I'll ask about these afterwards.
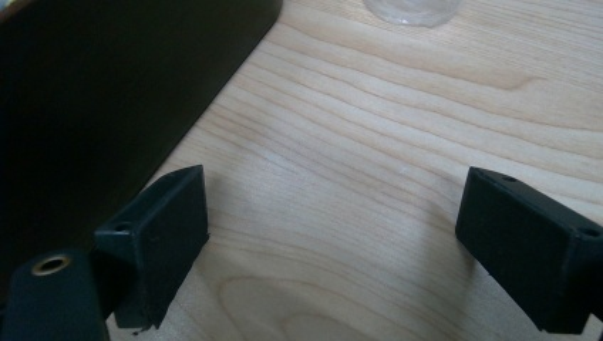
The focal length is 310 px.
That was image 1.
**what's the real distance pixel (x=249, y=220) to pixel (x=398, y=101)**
7.6 cm

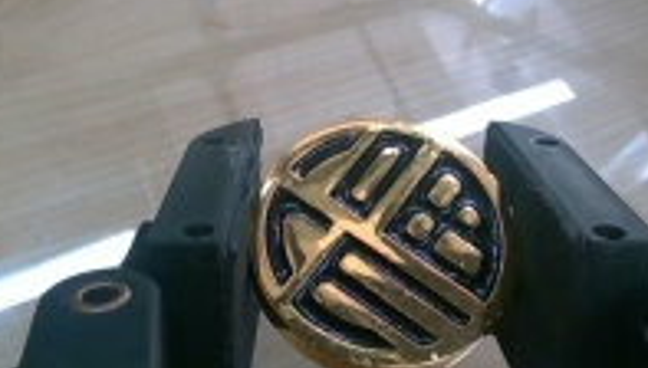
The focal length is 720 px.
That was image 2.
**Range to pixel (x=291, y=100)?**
17.2 cm

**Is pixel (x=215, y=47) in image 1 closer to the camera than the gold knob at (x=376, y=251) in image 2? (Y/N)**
N

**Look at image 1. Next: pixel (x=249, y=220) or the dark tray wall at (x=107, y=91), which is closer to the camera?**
the dark tray wall at (x=107, y=91)

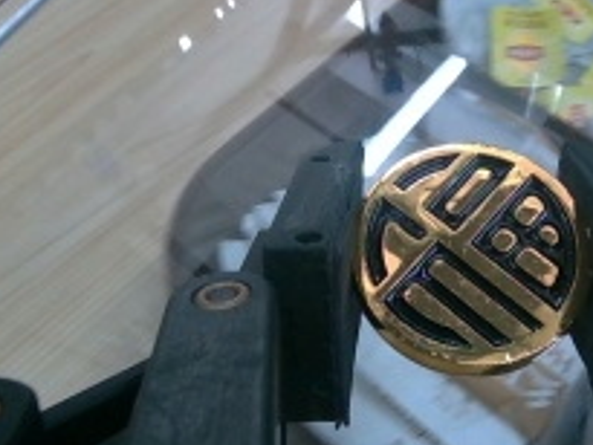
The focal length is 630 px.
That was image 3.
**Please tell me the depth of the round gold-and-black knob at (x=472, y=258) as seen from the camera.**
9.3 cm

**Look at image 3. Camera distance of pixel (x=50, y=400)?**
22.3 cm

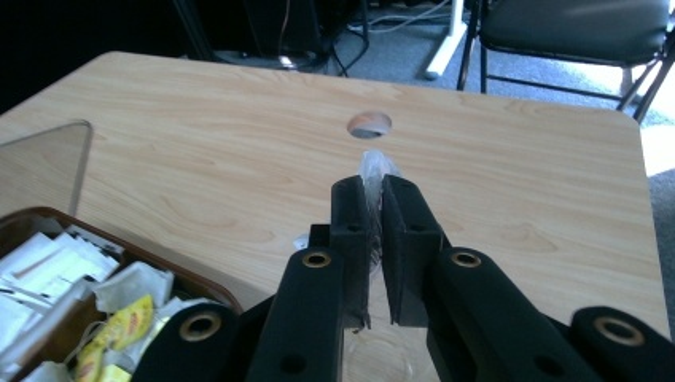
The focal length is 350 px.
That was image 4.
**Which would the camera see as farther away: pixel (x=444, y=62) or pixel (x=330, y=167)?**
pixel (x=444, y=62)

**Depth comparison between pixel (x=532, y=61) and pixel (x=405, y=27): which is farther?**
pixel (x=405, y=27)

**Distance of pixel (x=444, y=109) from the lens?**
38.4 cm

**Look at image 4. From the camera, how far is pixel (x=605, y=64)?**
76.5 cm

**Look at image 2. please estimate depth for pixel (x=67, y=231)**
15.1 cm

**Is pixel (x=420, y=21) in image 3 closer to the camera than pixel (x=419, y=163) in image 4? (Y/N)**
Y

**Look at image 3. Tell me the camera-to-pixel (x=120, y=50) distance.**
30.0 cm

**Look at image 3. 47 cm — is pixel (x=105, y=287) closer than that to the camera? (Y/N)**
Y

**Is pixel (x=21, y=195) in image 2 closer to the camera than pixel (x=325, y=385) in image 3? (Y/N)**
N

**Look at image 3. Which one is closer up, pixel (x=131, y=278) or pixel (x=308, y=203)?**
pixel (x=308, y=203)

